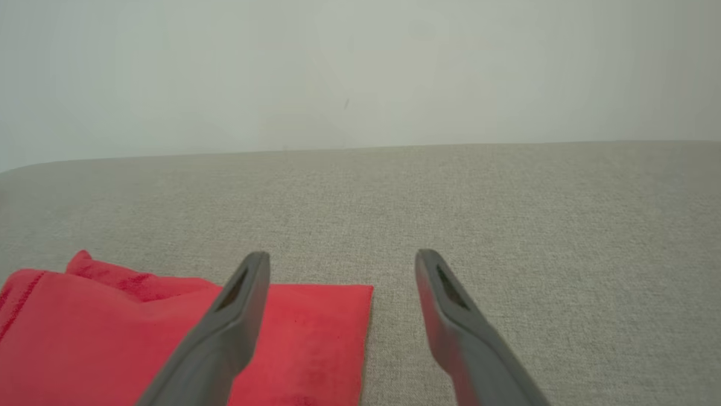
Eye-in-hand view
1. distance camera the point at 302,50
544 millimetres
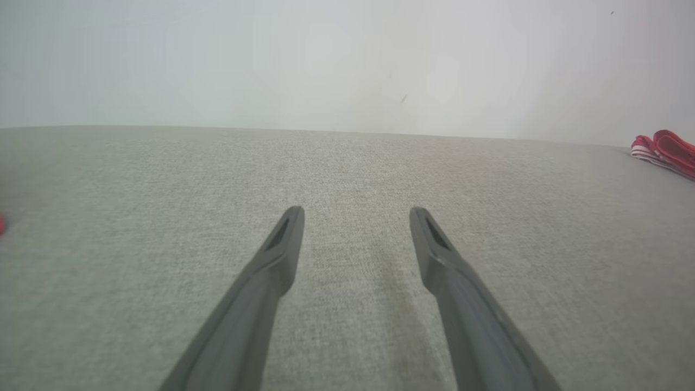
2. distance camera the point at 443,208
165 millimetres
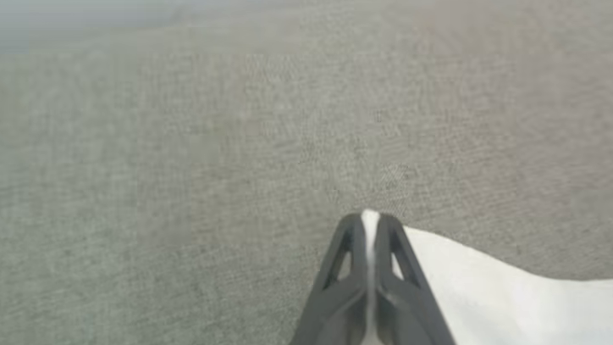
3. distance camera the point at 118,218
135 millimetres
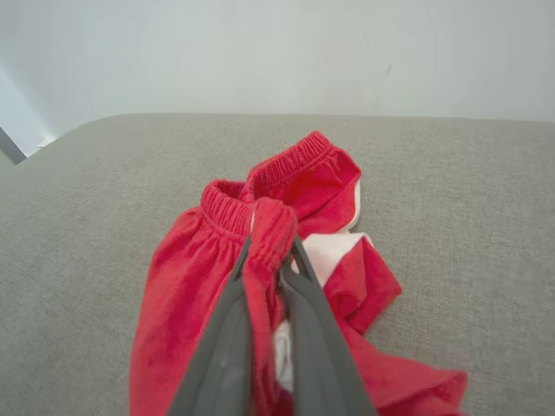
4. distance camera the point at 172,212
245 millimetres
